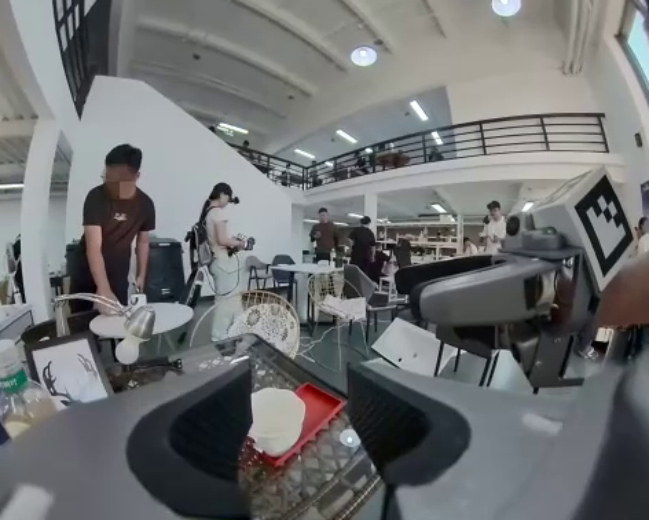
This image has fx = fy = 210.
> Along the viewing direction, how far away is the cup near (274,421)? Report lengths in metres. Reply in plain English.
From the lens, the cup near (274,421) is about 0.263m away.
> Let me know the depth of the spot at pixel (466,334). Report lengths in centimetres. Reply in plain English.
Measured from the camera, the spot at pixel (466,334) is 11.6cm away.
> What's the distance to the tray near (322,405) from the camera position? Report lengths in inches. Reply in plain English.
The z-distance from the camera to the tray near (322,405) is 16.1in.
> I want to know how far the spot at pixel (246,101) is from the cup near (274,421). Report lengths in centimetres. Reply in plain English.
In the real scene, the spot at pixel (246,101) and the cup near (274,421) are separated by 683.9cm, point to point.
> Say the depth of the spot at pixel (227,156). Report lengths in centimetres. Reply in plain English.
The depth of the spot at pixel (227,156) is 304.5cm.
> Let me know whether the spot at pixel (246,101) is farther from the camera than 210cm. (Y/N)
Y
